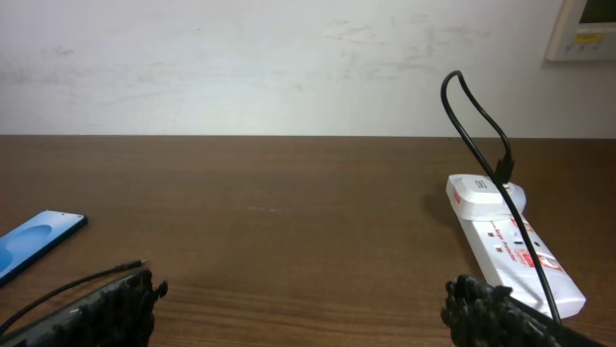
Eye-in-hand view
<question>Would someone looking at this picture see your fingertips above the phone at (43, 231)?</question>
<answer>No.</answer>
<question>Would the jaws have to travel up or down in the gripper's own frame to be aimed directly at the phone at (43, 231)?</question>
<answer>It's down.</answer>
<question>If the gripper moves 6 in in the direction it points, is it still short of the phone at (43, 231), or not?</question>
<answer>yes</answer>
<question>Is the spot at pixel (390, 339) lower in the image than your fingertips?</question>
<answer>Yes.</answer>
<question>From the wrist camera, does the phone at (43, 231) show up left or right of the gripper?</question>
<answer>Left, judging by the image.</answer>
